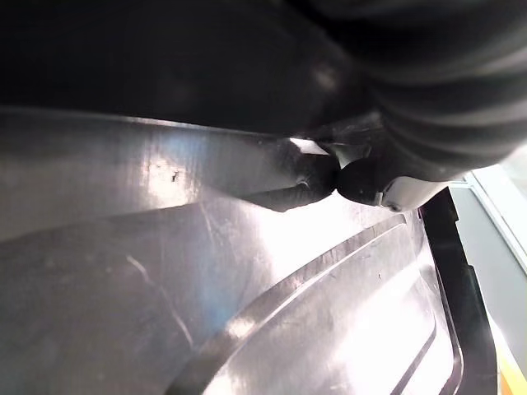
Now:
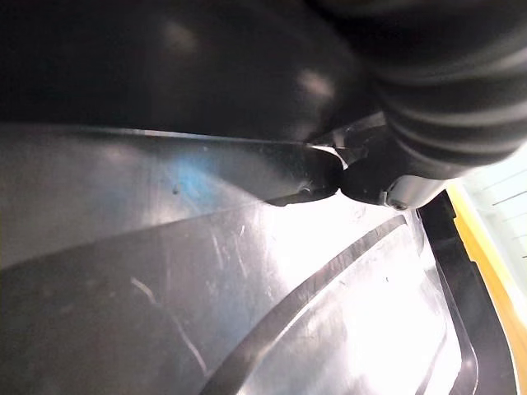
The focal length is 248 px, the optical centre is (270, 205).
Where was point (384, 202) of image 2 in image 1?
on the gripper
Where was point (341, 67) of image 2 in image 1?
on the gripper
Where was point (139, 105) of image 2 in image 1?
on the gripper
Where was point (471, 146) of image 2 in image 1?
on the gripper
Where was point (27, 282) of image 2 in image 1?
on the gripper
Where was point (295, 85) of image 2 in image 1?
on the gripper
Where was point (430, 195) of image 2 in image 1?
on the gripper
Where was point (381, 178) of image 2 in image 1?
on the gripper
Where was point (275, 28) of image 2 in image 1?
on the gripper
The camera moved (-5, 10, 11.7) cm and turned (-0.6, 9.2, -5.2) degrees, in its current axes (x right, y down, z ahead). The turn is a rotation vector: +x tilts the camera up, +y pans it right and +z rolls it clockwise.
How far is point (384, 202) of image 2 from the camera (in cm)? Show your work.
Same point in image 1: it moves with the camera, so can't triangulate
Depth ≈ 9.3 cm
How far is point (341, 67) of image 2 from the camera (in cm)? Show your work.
Same point in image 1: it moves with the camera, so can't triangulate
Depth ≈ 6.0 cm
